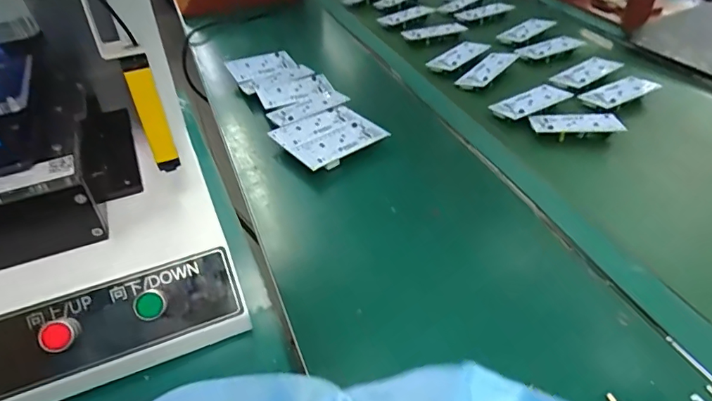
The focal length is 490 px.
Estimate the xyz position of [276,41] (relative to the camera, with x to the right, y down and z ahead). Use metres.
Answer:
(-0.188, -0.379, 1.175)

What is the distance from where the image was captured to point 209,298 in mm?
489

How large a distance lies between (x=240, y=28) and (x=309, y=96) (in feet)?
1.017

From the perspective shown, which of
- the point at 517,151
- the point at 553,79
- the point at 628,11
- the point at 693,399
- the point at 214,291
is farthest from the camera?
the point at 628,11

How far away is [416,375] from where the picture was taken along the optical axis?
34.9cm

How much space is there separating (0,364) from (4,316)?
52mm

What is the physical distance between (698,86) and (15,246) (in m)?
0.907

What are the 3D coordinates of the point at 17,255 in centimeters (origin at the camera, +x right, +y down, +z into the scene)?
(-31.1, 5.0, 45.4)

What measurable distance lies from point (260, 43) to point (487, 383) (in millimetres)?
969

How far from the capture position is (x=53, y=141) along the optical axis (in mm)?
488

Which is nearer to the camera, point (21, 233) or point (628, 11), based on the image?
point (21, 233)

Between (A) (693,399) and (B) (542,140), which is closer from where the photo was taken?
(A) (693,399)

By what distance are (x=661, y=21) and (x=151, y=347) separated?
1.077 metres

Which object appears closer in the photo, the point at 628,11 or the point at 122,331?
the point at 122,331

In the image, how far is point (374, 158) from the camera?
0.622 metres

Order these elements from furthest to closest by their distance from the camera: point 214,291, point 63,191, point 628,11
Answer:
point 628,11 → point 214,291 → point 63,191

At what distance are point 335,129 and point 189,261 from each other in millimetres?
280

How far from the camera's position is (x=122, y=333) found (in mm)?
458

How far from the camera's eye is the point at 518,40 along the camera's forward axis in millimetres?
906

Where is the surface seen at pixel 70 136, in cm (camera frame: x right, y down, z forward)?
(-28.6, -6.4, 49.5)

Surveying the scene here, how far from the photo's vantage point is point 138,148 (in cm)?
51.6

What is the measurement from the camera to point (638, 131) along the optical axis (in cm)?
67.4

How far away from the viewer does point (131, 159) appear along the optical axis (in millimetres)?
525
